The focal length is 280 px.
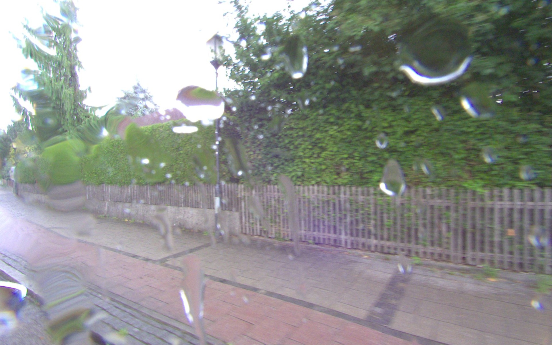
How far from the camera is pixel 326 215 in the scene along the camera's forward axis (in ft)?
15.8

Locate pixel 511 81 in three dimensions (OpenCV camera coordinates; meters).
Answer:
(2.90, -1.14, 3.48)

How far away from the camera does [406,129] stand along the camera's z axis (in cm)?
410

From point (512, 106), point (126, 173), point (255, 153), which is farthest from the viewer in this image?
point (126, 173)

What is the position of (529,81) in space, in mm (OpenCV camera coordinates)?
(3307, -1206, 3688)

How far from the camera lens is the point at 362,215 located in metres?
4.47

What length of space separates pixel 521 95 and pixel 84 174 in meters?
12.3

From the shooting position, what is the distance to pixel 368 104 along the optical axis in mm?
4391

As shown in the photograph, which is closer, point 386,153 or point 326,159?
point 386,153

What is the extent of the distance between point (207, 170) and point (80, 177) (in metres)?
7.26

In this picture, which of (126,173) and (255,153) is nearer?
(255,153)

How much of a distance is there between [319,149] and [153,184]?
5.12 m

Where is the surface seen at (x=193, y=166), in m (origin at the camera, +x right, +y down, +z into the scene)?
(-1.96, -0.27, 6.65)

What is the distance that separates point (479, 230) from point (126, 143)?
8.87 m

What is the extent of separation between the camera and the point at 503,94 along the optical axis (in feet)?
13.5

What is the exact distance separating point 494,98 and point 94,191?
11462 millimetres

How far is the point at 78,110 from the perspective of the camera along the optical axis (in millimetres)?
17052

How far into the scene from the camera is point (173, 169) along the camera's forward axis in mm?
7092

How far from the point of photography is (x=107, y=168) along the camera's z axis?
9.36 m

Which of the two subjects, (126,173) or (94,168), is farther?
(94,168)

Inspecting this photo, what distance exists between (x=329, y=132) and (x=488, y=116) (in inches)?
85.8

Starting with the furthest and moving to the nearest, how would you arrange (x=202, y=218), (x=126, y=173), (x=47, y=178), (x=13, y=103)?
(x=13, y=103), (x=47, y=178), (x=126, y=173), (x=202, y=218)

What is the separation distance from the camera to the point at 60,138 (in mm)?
16681
